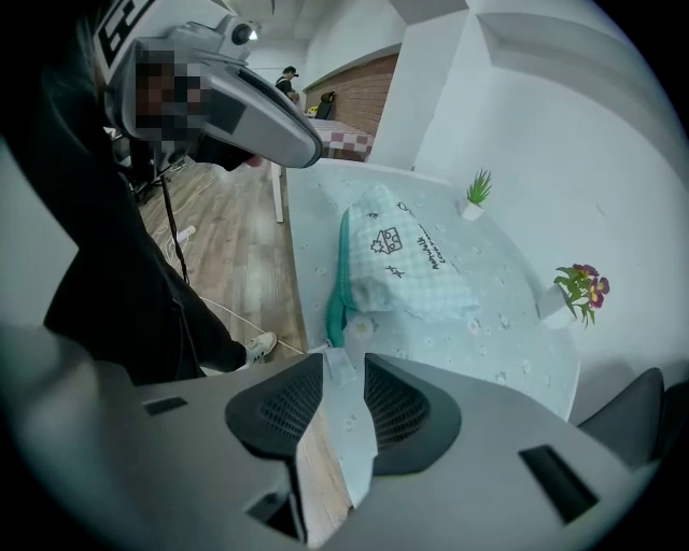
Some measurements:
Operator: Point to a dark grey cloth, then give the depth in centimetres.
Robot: I can't find the dark grey cloth in this picture.
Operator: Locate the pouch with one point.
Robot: (x=415, y=265)
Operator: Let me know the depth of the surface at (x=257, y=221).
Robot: That's 132.7 centimetres.
